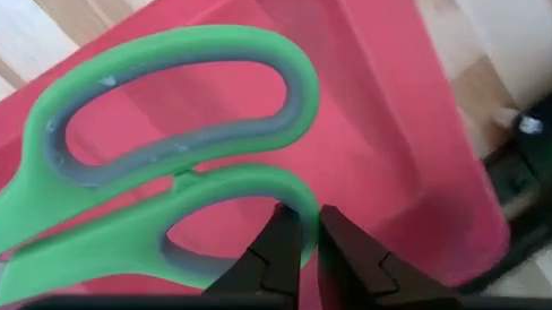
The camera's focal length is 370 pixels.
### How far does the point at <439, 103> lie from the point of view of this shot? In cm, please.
23.4 centimetres.

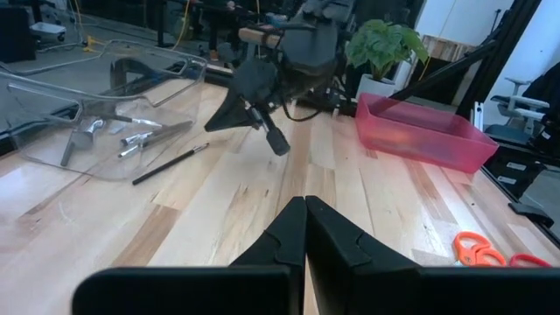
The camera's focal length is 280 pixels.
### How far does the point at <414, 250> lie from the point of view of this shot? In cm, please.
34.8 centimetres.

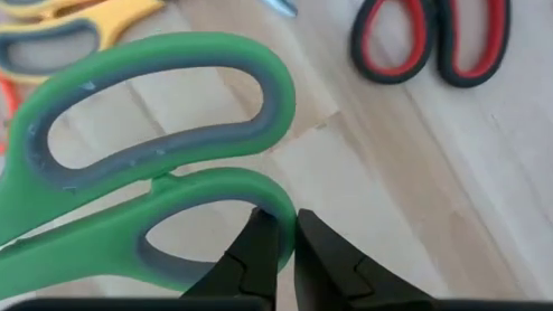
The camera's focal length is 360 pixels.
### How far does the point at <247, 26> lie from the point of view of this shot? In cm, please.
19.3 centimetres.

